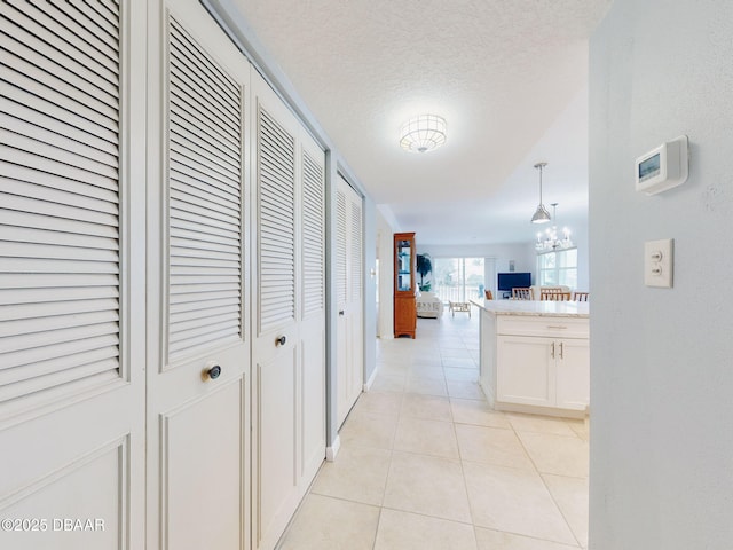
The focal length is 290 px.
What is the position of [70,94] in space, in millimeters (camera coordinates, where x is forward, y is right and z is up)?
(568, -583, 355)

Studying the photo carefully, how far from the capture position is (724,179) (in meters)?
0.62

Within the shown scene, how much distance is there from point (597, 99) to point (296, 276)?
59.0 inches

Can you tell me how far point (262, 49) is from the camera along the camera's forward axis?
1189 millimetres

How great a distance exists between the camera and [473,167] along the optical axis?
2.54 metres

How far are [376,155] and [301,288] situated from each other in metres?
1.29

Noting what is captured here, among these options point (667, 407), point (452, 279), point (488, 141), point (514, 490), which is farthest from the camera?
point (452, 279)

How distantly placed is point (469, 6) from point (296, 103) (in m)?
0.87

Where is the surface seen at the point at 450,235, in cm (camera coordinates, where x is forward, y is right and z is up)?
(866, 253, 119)

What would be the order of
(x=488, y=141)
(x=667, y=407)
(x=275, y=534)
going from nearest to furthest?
(x=667, y=407), (x=275, y=534), (x=488, y=141)

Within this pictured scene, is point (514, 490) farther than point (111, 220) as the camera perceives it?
Yes

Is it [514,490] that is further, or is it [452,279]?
[452,279]

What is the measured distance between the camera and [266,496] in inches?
49.1

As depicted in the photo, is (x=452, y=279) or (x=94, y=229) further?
(x=452, y=279)

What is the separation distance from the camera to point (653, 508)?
817mm

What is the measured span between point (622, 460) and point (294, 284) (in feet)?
4.83

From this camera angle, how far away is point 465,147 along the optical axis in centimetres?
214

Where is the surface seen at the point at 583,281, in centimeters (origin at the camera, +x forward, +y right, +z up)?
(705, 531, -15)

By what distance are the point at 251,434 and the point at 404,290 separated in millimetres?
4900

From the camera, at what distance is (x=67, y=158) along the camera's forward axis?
562 millimetres

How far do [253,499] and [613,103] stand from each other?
199 centimetres

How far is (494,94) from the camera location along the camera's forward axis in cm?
152

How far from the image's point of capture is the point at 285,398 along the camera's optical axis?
1.43m
